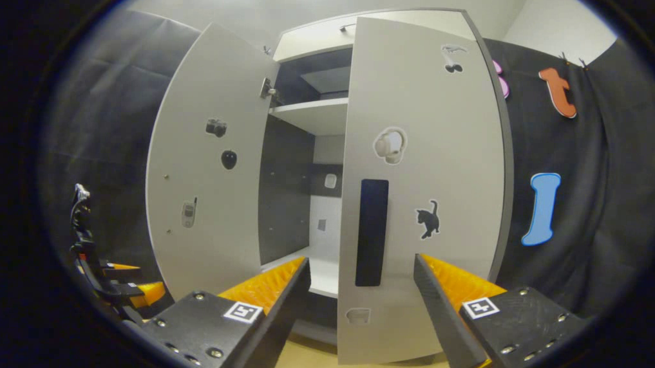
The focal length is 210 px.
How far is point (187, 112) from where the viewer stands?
279mm

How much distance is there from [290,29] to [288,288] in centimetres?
73.3

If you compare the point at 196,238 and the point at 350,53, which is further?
the point at 350,53

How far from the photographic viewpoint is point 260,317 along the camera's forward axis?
7.2 cm

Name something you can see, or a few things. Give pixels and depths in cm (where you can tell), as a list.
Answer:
- cabinet (316, 40): 42.5 cm
- dark vertical handle (371, 231)

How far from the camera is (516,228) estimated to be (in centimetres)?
48.7

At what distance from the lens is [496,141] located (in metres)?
0.24

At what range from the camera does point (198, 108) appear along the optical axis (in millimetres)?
299

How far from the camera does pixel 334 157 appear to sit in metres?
0.71

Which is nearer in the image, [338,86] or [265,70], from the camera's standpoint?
[265,70]

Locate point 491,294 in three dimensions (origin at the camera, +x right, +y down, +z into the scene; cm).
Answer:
(8.3, 7.0, 6.9)

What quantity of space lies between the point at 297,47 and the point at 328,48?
10.3cm

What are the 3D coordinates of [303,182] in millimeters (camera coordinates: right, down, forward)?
(-86, -6, 713)

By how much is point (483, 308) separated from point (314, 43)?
0.62m

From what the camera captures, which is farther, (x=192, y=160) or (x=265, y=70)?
(x=265, y=70)

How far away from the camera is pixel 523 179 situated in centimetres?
47.0

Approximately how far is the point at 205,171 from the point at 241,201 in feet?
0.42

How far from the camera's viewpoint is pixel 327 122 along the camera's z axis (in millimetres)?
564
